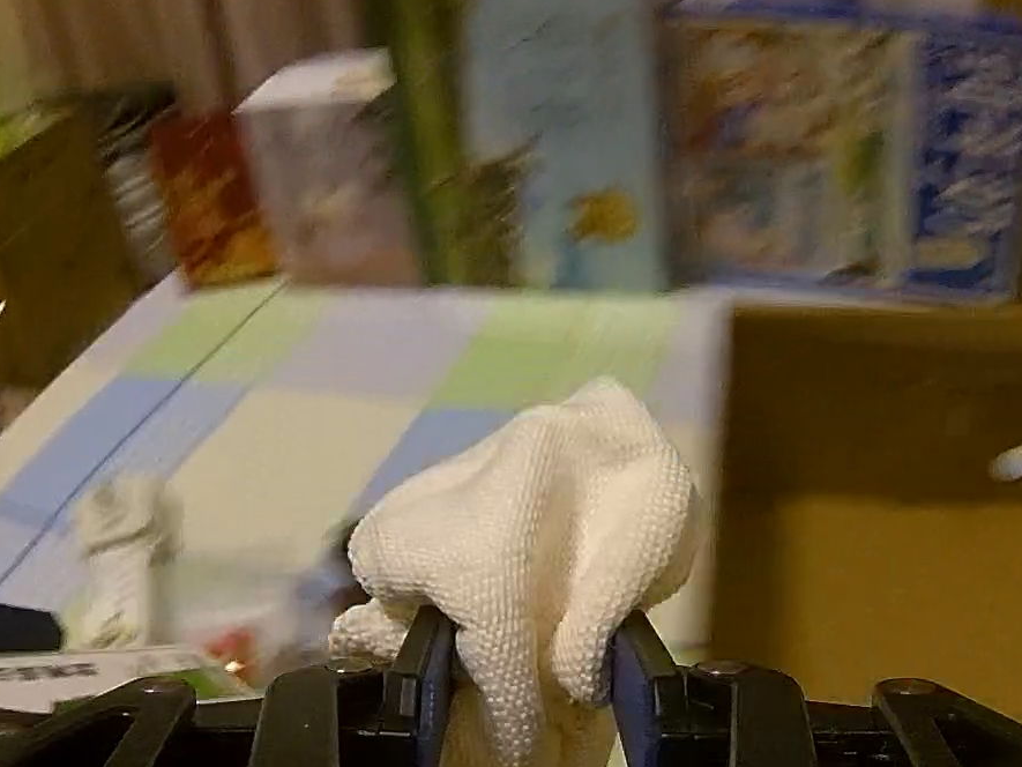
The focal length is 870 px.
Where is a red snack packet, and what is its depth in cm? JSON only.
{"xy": [215, 225], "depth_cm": 75.3}
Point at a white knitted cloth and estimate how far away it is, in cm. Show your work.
Location: (561, 522)
Opposite edges: (436, 467), (607, 759)
Apparent span = sqrt((607 - 436)^2 + (759 - 467)^2) = 338 px
True span ≈ 6.0 cm
Depth = focal length * true span / apparent span = 870 * 6.0 / 338 = 15.4 cm
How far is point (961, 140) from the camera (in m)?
0.559
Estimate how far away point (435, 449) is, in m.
0.570
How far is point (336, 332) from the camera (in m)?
0.707
